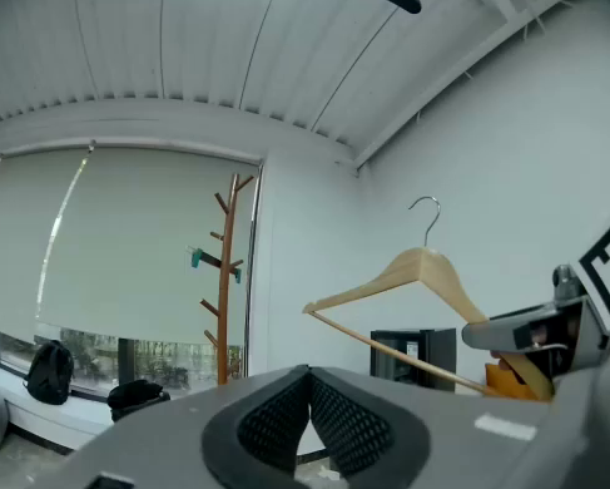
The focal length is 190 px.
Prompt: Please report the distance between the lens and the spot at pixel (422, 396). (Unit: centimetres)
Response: About 5.7 centimetres.

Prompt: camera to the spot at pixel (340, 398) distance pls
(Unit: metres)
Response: It's about 0.067 metres away.

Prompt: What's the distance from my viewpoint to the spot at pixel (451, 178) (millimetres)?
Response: Maybe 1156 millimetres.

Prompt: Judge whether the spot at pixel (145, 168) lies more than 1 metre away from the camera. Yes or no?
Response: Yes.

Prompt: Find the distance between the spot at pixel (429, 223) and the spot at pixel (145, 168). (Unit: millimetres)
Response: Looks like 2344 millimetres.

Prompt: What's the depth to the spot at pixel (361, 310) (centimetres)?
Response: The camera is 148.1 centimetres from the spot at pixel (361, 310).

